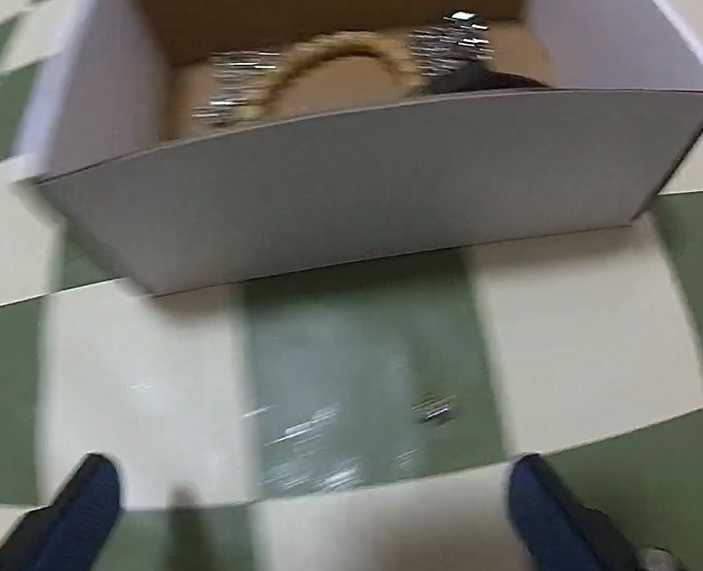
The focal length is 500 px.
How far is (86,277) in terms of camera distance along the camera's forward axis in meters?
0.156

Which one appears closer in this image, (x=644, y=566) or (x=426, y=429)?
(x=644, y=566)

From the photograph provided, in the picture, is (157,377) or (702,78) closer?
(702,78)

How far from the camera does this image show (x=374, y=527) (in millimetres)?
121

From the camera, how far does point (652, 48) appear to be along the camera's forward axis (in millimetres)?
114

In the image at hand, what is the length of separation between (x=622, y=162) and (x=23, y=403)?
0.200 meters

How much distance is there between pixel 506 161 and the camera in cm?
11.3

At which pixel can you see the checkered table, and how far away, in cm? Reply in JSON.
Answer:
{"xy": [592, 333], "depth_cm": 13.8}

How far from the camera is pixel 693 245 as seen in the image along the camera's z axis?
0.486ft

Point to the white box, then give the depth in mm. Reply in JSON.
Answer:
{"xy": [374, 188], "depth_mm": 117}

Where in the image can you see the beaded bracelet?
(333, 62)

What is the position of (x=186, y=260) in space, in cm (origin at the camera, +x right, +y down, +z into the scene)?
(-4.6, -0.7, 13.4)

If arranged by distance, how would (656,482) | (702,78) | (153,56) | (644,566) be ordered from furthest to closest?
(153,56) → (656,482) → (702,78) → (644,566)

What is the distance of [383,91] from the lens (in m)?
0.178

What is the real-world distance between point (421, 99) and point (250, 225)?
0.178 feet

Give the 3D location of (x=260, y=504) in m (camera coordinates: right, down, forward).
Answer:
(-0.024, 0.060, 0.125)

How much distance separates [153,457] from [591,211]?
0.497 ft

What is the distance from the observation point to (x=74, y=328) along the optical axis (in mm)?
149

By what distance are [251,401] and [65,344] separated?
70mm

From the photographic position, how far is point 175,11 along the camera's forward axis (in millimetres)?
167
